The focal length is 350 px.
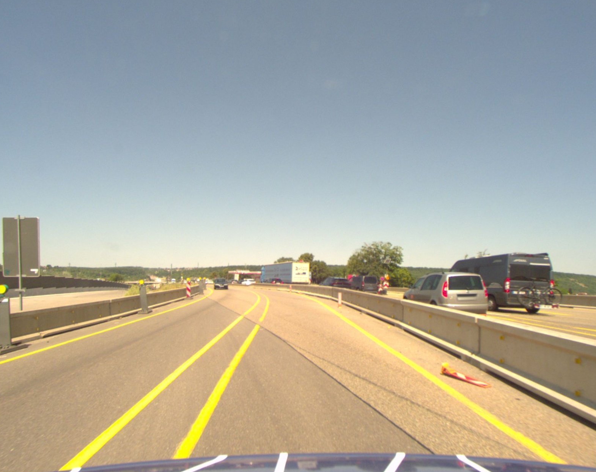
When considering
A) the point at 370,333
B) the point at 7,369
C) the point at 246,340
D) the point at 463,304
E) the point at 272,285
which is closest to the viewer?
the point at 7,369

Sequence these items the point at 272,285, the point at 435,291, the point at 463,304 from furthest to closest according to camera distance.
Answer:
the point at 272,285 → the point at 435,291 → the point at 463,304

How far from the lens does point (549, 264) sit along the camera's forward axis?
13944mm

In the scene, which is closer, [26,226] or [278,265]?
[26,226]

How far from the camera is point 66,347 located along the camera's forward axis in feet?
26.6

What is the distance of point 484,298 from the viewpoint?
1080cm

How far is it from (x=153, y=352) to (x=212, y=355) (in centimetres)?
151

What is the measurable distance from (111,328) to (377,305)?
8908 mm

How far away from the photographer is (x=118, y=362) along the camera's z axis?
6506mm

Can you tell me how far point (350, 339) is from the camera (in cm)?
849

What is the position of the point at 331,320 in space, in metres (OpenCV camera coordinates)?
(1.16, 3.04, 12.09)

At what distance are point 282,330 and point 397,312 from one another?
337 centimetres

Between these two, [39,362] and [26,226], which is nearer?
[39,362]

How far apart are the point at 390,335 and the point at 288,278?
42488 millimetres

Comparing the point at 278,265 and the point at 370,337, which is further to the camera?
the point at 278,265

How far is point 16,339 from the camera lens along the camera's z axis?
7898mm

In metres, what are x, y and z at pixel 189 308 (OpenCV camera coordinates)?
(-5.68, 3.76, 17.40)

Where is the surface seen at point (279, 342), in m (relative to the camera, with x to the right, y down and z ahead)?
(-0.48, 2.62, 8.25)

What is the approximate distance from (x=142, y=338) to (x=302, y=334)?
4.51 meters

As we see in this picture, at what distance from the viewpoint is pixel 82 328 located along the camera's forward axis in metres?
10.4

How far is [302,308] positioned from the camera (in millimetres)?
16859

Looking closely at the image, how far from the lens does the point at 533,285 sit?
13.6m

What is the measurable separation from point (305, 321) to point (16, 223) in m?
10.3
